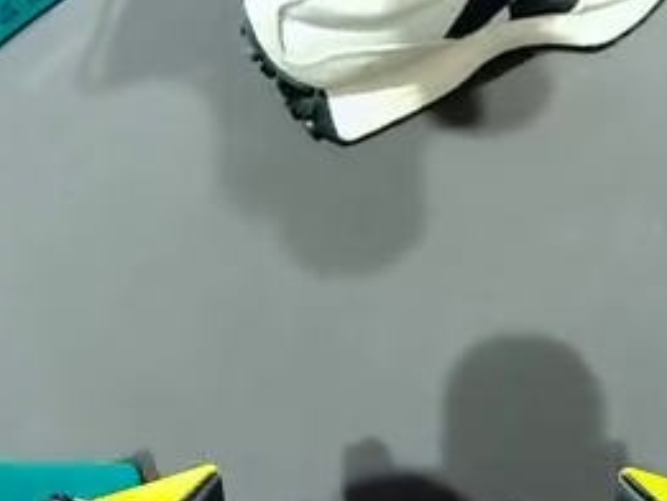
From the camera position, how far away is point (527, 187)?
0.844ft

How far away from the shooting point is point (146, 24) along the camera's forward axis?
36.5cm

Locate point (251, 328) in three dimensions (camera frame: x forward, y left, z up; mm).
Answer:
(268, 42, -38)

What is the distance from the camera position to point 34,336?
30.2 cm

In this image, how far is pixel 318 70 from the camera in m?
0.247

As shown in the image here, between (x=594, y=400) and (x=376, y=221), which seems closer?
(x=594, y=400)

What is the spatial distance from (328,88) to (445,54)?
0.062 meters

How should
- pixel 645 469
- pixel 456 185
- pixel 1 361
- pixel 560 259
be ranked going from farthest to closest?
pixel 1 361 → pixel 456 185 → pixel 560 259 → pixel 645 469

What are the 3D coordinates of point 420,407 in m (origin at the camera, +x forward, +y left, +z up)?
(0.236, -0.038, -0.071)

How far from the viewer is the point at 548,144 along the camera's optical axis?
0.263 meters

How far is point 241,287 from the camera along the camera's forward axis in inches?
10.87

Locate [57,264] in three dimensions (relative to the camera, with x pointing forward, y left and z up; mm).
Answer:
(313, 177, -6)

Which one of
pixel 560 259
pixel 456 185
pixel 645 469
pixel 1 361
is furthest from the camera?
pixel 1 361

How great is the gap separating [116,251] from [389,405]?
0.182m

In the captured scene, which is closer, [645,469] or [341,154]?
[645,469]

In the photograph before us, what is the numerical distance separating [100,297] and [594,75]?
30.9 centimetres

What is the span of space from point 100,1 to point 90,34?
0.039 meters

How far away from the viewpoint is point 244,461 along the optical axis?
247 mm

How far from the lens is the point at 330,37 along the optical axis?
232mm

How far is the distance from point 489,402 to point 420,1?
182mm

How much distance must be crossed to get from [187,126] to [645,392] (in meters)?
0.292

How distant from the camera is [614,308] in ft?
0.748

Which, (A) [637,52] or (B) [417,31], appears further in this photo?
(A) [637,52]
